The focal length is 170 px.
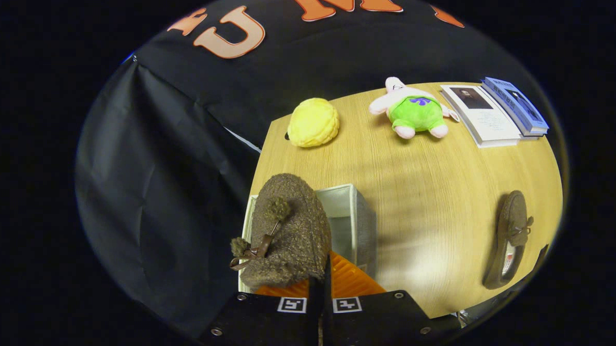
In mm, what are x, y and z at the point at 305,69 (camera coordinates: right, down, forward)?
(-17, -460, 543)

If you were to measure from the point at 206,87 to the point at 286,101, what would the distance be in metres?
0.430

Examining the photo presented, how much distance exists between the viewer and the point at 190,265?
50.6 centimetres

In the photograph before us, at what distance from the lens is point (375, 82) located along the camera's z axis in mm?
532

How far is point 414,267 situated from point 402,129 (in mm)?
324

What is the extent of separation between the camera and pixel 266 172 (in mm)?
582

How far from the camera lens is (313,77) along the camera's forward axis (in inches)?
22.52

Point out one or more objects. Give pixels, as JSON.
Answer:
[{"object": "open white fabric storage box", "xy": [347, 205]}]

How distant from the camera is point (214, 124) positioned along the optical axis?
0.798 meters

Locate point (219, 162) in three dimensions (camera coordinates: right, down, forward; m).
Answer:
(-0.471, -0.070, 0.812)

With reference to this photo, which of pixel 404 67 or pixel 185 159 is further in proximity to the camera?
pixel 185 159

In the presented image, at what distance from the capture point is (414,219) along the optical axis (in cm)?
27.8

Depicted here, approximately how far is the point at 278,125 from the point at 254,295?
0.705 metres

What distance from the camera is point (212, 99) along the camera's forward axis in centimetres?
69.0

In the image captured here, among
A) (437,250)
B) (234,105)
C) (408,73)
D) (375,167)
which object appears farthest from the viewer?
(234,105)

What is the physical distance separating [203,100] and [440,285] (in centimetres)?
117.2

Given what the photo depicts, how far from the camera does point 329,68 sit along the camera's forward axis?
521 mm

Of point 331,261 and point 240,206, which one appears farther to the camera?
point 240,206
